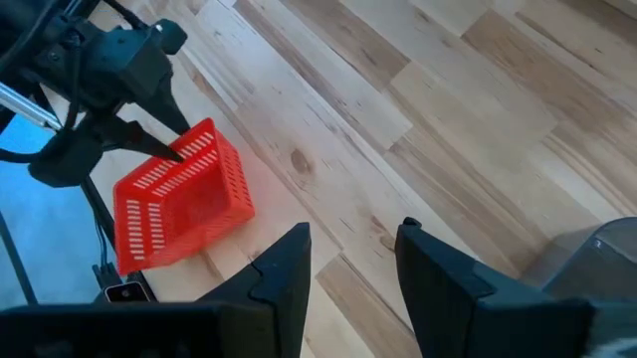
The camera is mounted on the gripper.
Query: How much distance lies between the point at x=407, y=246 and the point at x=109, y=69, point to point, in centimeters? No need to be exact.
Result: Roughly 24cm in a straight line.
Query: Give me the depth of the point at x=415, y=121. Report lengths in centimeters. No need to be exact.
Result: That's 31cm.
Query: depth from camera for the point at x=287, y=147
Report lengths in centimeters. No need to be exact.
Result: Close to 36cm.
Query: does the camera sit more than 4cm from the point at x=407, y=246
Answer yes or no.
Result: yes
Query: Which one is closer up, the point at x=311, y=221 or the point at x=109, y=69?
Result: Closer: the point at x=109, y=69
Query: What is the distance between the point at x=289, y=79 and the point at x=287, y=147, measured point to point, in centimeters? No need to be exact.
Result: Somewhere around 8cm.
